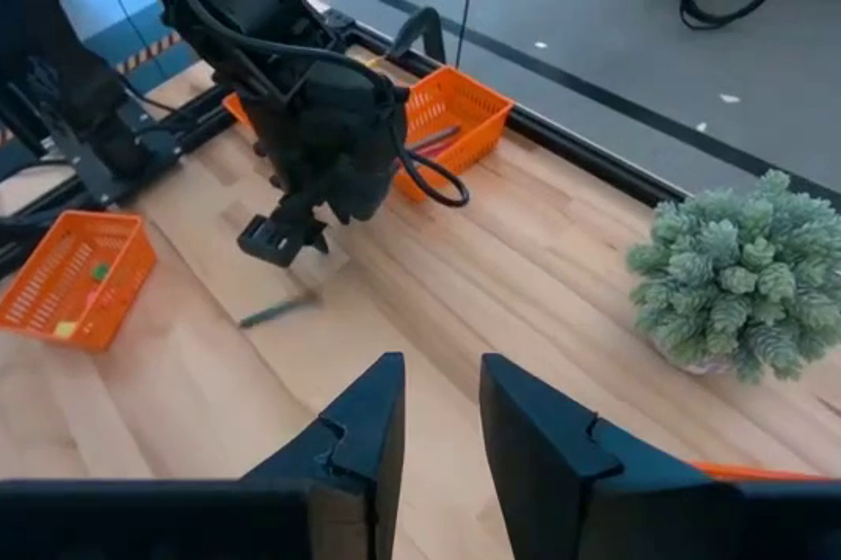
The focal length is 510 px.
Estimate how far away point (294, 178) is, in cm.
43.6
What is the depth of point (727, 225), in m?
0.335
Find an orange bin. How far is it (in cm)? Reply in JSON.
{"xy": [66, 300], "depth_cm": 55.7}
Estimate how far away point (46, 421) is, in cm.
49.7
